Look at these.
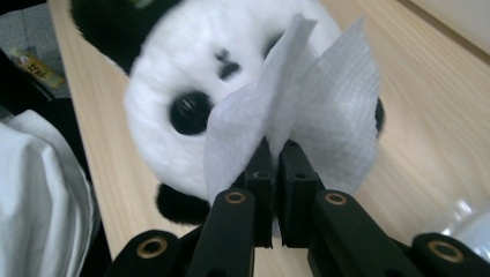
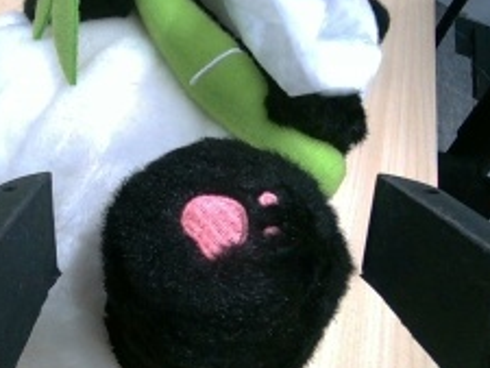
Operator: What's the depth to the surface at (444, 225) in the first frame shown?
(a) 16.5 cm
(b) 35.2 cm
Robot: a
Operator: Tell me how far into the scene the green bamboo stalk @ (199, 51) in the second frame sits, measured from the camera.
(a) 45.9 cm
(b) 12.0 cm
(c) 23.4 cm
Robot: b
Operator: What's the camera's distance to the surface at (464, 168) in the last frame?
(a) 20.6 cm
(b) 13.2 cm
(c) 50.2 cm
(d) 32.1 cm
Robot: c
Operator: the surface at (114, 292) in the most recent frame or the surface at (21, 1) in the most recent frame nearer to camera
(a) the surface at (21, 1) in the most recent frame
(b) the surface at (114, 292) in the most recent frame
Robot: b
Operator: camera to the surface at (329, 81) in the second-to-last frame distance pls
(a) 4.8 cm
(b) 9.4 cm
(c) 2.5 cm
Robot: b
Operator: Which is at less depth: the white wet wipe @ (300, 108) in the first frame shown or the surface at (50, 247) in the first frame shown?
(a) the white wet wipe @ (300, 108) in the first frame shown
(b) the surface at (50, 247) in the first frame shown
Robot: a
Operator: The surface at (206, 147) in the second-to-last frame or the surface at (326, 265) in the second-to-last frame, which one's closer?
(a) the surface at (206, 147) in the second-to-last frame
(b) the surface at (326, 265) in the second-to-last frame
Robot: b
